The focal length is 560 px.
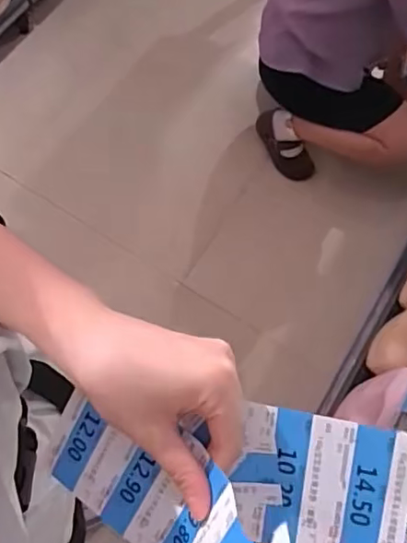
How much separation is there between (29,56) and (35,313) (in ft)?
5.284

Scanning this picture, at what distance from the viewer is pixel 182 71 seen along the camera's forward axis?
1.726 m

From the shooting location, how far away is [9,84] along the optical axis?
5.367 feet

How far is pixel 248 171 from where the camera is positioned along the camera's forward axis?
65.58 inches

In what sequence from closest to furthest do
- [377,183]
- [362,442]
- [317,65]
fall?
[362,442] → [317,65] → [377,183]

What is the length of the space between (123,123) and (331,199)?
0.651m

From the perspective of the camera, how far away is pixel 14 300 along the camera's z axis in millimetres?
298

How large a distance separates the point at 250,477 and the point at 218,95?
152.0 centimetres

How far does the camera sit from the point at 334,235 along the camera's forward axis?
5.392 feet

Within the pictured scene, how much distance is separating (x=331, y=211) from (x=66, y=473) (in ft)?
4.632

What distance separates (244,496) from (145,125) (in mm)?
1504

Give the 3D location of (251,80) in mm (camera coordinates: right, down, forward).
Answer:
(135, -566, 1694)

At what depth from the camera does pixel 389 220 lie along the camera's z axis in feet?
5.245

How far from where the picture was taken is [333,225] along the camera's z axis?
1642 mm

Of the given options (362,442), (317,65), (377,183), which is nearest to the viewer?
(362,442)

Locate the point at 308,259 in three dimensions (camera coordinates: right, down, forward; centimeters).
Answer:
(28.9, -3.4, 164.4)

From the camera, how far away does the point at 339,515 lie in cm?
30.5

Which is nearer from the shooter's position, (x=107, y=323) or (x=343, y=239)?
(x=107, y=323)

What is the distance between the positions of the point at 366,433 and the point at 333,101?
1.308 metres

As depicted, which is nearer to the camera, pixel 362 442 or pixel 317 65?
pixel 362 442

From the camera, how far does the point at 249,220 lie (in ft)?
5.497

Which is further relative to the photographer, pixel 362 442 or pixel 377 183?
pixel 377 183

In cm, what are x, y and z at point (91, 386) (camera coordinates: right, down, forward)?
(-5.9, 6.0, 28.6)
